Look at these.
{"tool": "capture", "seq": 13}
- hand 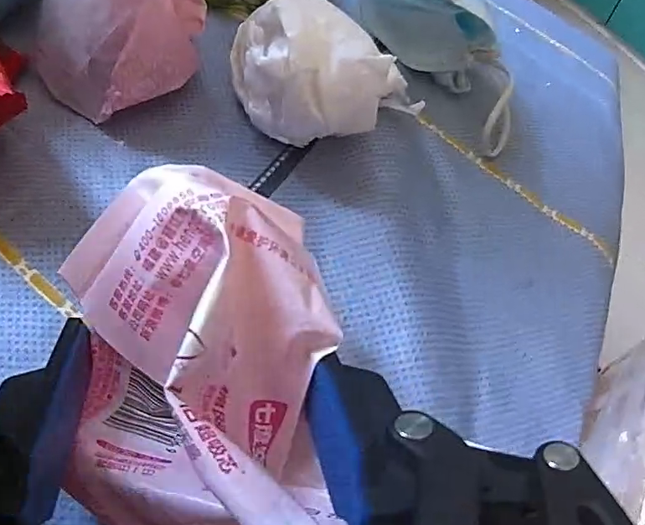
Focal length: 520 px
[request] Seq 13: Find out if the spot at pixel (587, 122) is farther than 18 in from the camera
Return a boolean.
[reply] false
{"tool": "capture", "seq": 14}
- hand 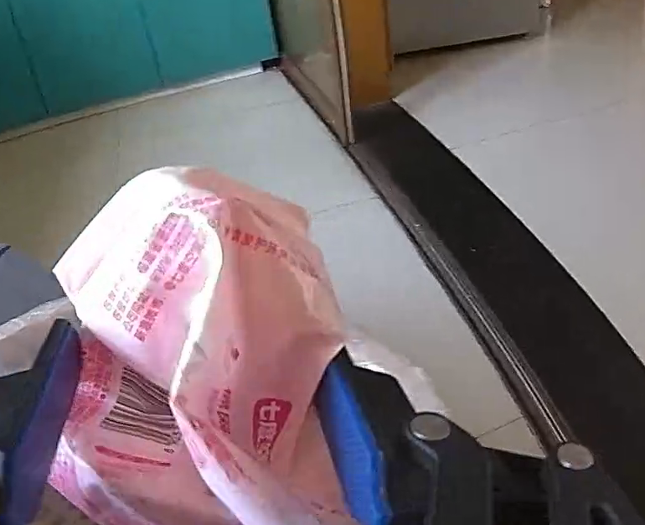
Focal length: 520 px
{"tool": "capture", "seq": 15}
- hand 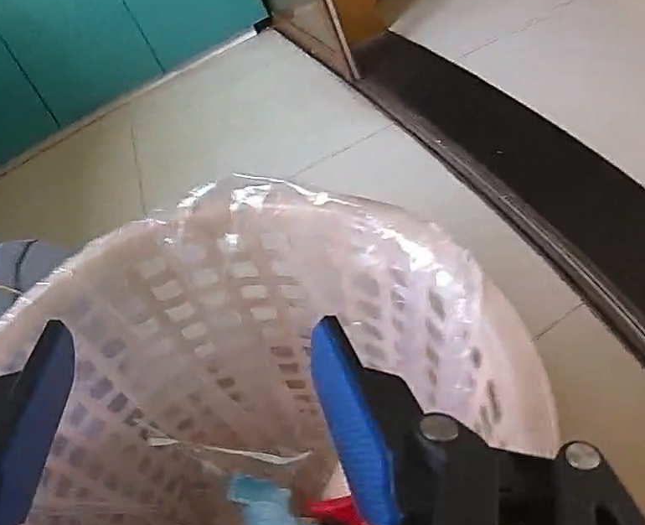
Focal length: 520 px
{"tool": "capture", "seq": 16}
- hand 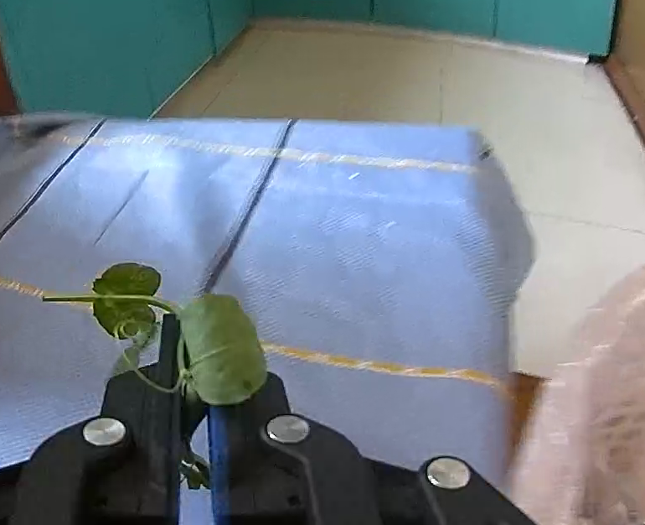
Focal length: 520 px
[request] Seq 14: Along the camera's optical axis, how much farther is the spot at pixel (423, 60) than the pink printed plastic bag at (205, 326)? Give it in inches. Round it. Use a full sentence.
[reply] Relative to the pink printed plastic bag at (205, 326), the spot at pixel (423, 60) is further back by 63 in.
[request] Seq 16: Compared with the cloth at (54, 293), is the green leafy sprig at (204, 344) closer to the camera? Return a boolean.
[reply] true
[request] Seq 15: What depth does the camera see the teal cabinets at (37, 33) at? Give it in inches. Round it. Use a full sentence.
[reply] The distance from the camera to the teal cabinets at (37, 33) is 54 in.
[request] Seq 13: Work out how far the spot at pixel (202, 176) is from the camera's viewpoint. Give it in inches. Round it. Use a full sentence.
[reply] From the lens, the spot at pixel (202, 176) is about 4 in away.
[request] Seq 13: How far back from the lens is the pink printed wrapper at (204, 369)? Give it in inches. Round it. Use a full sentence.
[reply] The distance from the camera to the pink printed wrapper at (204, 369) is 4 in.
